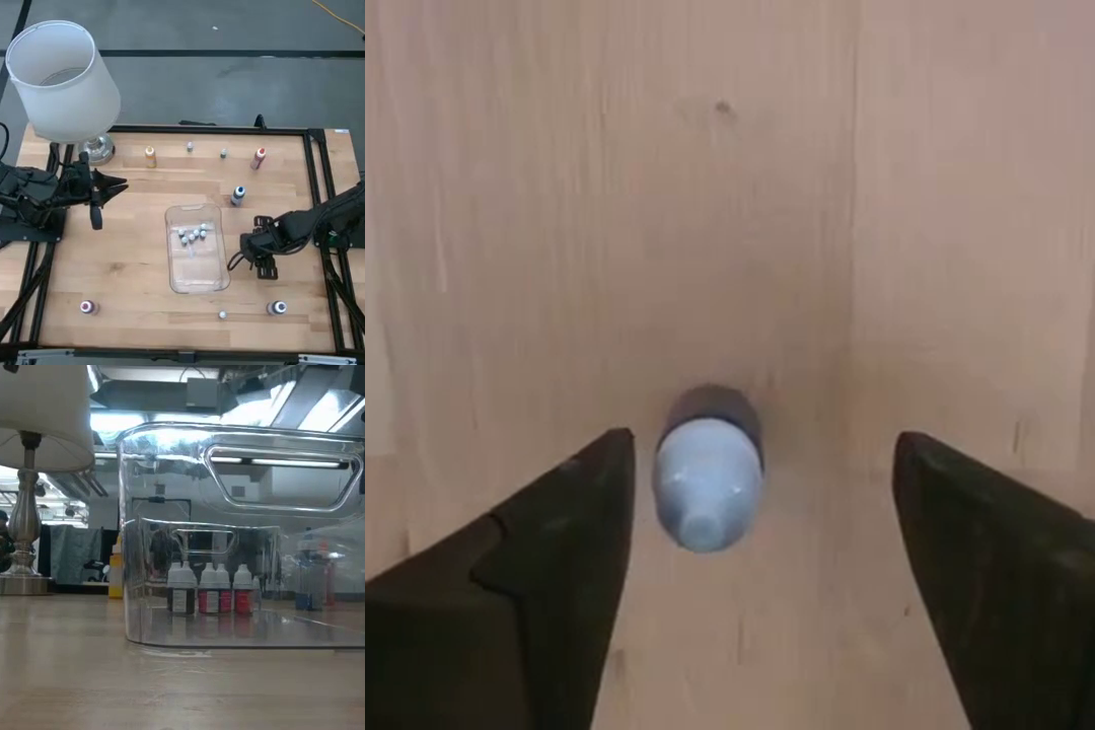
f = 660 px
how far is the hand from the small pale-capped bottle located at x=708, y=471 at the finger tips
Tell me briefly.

It measures 0.020 metres.

